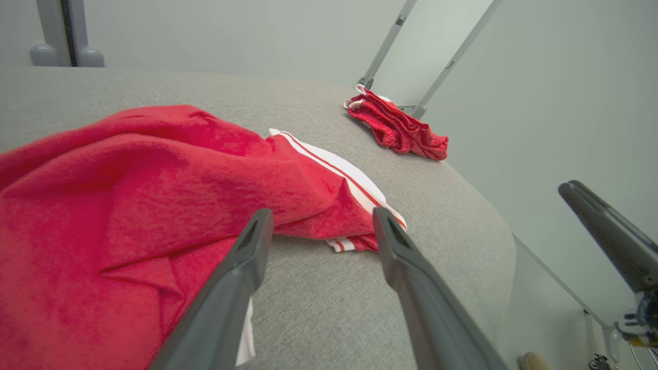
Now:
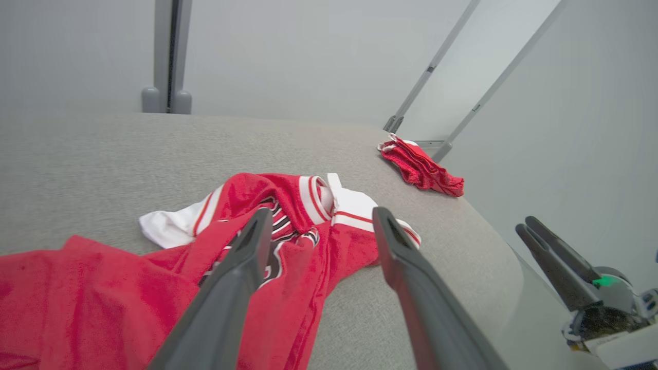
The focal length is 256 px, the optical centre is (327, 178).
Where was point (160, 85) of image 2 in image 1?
[56, 42]
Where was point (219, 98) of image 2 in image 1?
[142, 57]
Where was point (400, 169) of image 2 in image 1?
[372, 129]
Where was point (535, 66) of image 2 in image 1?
[511, 16]
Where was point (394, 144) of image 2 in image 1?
[363, 98]
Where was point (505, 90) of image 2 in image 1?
[480, 44]
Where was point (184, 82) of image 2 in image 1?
[88, 39]
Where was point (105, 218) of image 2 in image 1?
out of view
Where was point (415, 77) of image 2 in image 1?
[384, 31]
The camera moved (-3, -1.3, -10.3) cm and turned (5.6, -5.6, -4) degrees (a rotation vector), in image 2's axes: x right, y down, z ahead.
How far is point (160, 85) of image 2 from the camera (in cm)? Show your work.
In image 1: (56, 42)
Lens distortion: too large to triangulate
Depth ≈ 59.4 cm
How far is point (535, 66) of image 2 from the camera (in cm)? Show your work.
In image 1: (511, 16)
Lens distortion: too large to triangulate
Depth ≈ 101.4 cm
